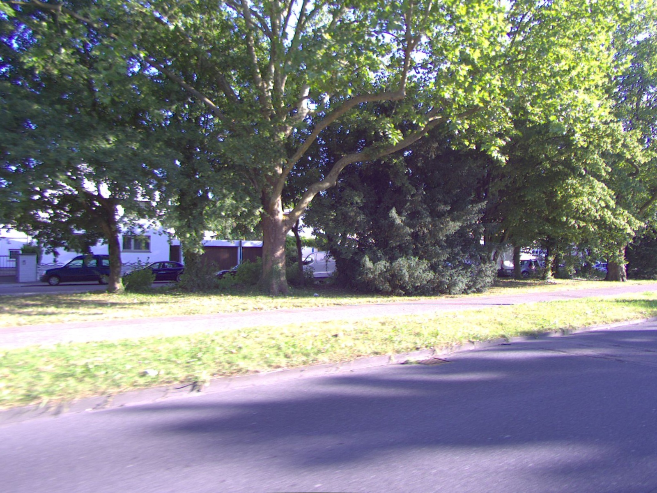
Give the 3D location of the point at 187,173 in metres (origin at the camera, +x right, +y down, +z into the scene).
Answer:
(-5.07, -2.50, 14.43)

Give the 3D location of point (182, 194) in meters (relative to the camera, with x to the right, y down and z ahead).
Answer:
(-5.27, -1.80, 14.39)

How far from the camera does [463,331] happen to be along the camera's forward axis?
26.4 ft

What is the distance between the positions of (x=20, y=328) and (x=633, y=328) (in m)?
13.4

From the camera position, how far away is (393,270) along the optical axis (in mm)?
15419

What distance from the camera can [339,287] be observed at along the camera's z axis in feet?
60.0

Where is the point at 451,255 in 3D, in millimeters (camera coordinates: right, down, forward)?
(5338, 365, 17824)

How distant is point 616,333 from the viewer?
343 inches

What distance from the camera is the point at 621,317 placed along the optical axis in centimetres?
1089

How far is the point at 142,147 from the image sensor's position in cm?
1243

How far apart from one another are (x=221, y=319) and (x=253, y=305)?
244 cm

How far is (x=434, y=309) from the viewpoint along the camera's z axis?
11198mm

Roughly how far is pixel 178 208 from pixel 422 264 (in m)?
9.86

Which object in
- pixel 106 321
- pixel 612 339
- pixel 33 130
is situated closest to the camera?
pixel 612 339

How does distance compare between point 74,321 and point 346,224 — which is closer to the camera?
point 74,321

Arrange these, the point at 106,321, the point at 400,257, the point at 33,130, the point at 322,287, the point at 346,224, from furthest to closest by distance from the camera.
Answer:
1. the point at 322,287
2. the point at 346,224
3. the point at 400,257
4. the point at 33,130
5. the point at 106,321

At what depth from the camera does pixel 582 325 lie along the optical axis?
977cm

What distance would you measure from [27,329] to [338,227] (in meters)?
11.1

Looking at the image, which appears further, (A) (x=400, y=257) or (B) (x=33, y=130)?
(A) (x=400, y=257)

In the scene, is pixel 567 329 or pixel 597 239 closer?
pixel 567 329

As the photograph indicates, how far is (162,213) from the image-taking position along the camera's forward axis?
11.6m

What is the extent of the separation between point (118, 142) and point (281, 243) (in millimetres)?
6773

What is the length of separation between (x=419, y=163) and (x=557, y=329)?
11.0 m
